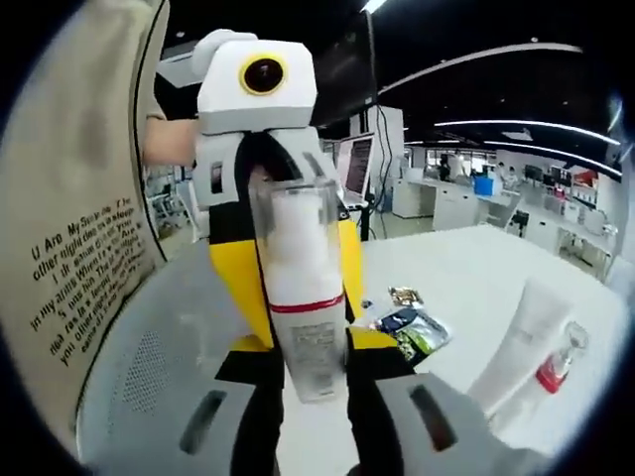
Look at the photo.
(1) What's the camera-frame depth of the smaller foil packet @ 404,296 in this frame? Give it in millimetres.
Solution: Roughly 407 mm.
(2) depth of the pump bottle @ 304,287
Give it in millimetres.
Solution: Roughly 69 mm.
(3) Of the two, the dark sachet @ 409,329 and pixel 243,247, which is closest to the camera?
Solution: Pixel 243,247.
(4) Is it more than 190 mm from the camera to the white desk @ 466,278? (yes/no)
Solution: Yes.
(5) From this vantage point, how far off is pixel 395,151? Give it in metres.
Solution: Roughly 3.777 m.
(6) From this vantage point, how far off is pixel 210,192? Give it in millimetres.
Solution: Roughly 98 mm.
